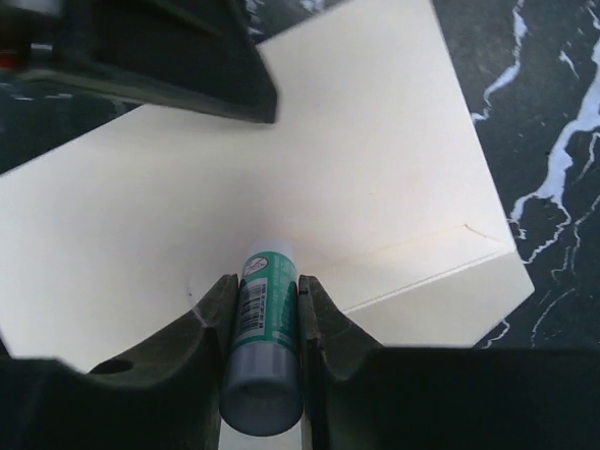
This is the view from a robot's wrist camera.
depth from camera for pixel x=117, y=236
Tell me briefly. That's 19.6 centimeters.
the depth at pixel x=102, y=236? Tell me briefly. I'd estimate 19.7 centimeters.
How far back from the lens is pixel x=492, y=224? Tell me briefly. Estimated at 18.4 centimeters.
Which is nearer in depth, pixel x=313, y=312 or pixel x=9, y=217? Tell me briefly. I'd say pixel x=313, y=312.
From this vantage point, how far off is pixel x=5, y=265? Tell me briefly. Approximately 20.6 centimeters.
